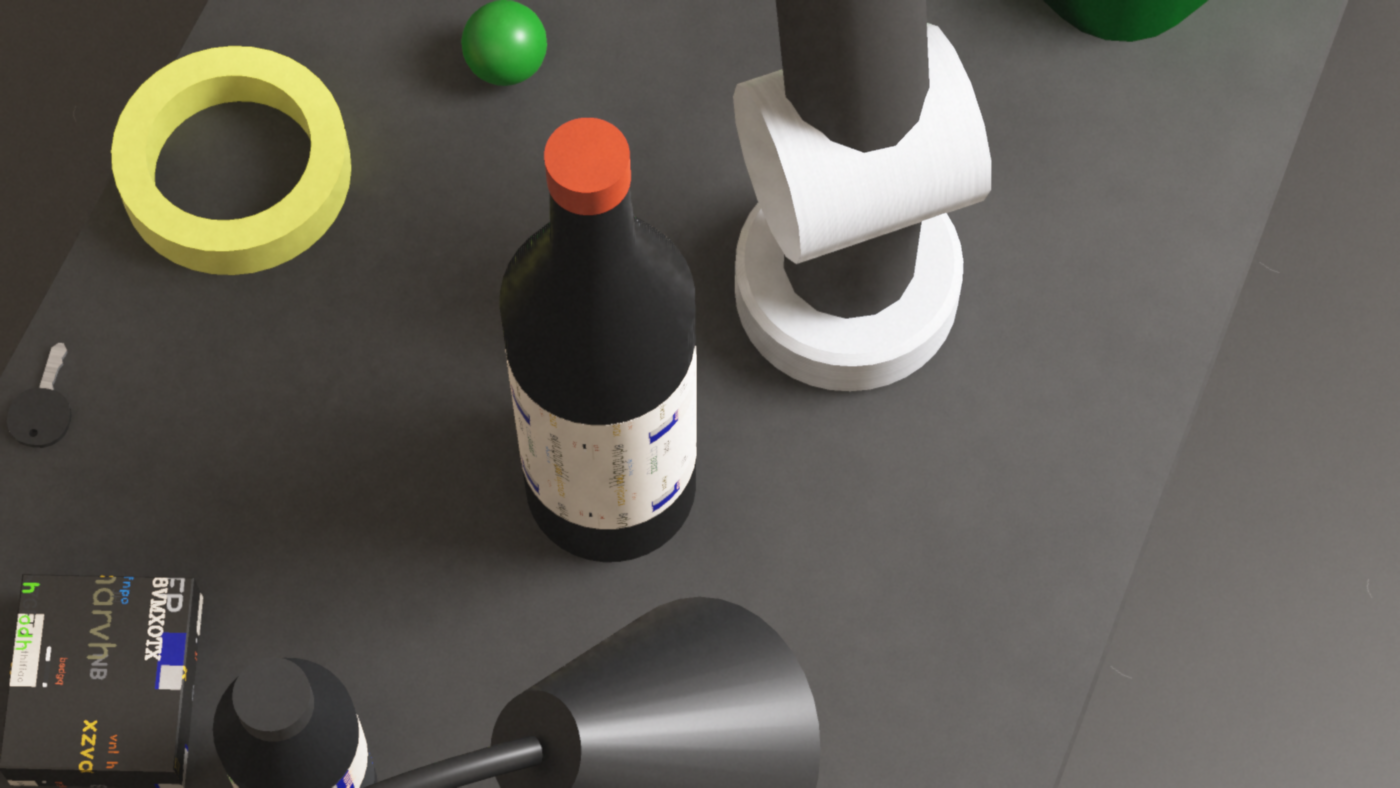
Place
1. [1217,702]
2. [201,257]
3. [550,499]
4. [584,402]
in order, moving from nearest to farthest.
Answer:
1. [584,402]
2. [550,499]
3. [201,257]
4. [1217,702]

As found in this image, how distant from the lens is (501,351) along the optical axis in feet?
4.427

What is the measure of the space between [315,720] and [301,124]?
0.345 metres

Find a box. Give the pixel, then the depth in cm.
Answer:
(101, 681), 125.7 cm

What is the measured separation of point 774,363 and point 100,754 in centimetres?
34.2

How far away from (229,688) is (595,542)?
18.2cm

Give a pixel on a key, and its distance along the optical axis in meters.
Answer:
(41, 408), 1.334 meters

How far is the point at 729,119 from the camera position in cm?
139.9

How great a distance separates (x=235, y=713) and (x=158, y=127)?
0.335m

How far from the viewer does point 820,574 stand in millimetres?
1305

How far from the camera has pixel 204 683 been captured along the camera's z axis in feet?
4.215

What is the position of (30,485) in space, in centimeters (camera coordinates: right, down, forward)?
(-29.7, 4.1, 132.3)

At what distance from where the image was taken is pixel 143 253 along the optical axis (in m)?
1.370

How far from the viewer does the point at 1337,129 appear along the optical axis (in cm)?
210.3

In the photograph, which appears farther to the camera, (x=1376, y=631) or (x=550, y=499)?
(x=1376, y=631)

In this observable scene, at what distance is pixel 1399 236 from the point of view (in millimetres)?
2069

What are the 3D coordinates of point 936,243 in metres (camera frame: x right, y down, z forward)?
(0.106, -0.067, 1.332)

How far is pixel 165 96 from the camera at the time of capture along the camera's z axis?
1.376 meters

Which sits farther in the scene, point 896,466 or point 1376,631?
point 1376,631
